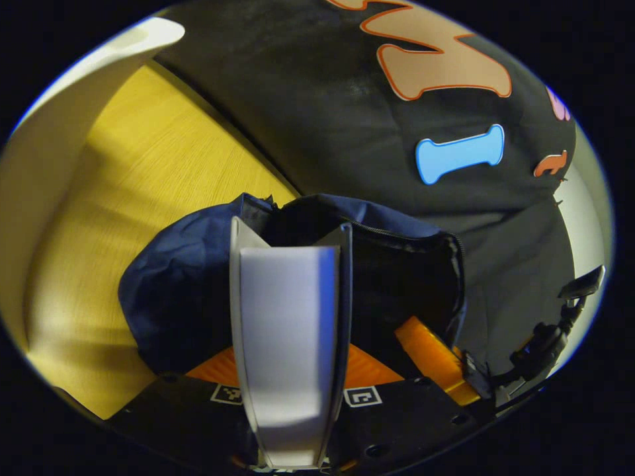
Query: How far is the spot at pixel [422, 127] from where the picture was taken?
Result: about 0.295 m
Query: Which is nearest the camera out of the spot at pixel [441, 116] and the spot at pixel [383, 182]?
Result: the spot at pixel [441, 116]
Query: How far are the spot at pixel [295, 286] and the spot at pixel [389, 168] from each other?
Result: about 0.387 m
Query: Could you estimate how far the spot at pixel [389, 168] is from the camera?
Result: about 0.377 m
Query: The spot at pixel [295, 286] nearer to the lens than the spot at pixel [454, 125]? Reply YES or NO.
Result: YES
Query: In the actual world, the spot at pixel [383, 182] is how far from the spot at pixel [422, 127]?
Result: about 0.153 m
Query: The spot at pixel [338, 84] is how far from the camera?
Result: about 0.255 m
